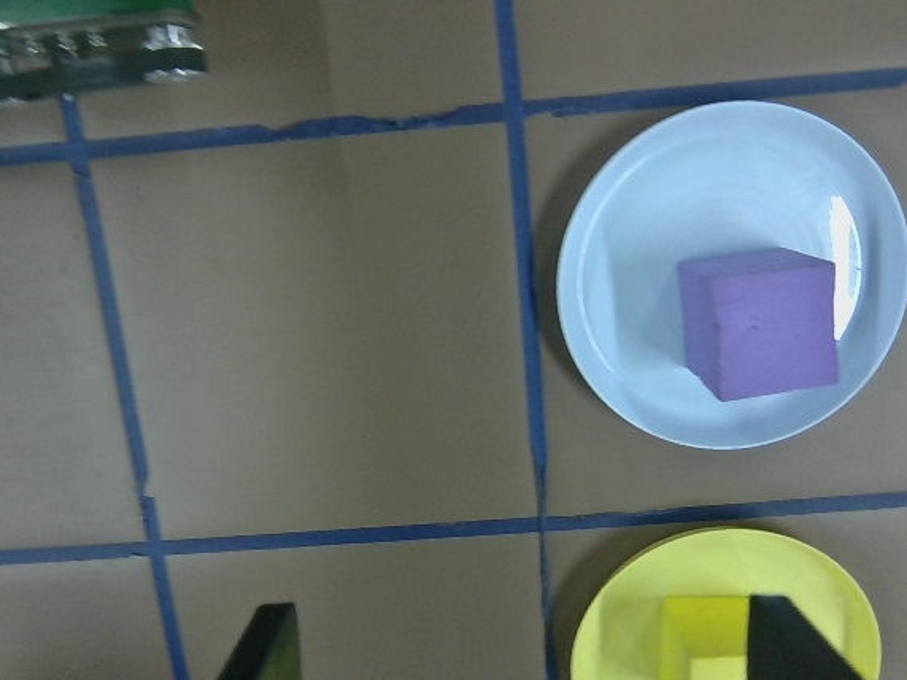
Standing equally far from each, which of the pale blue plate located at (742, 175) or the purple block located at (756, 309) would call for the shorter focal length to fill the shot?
the pale blue plate
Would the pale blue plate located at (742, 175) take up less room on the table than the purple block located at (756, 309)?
no
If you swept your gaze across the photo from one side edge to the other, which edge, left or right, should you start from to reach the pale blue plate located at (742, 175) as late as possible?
left
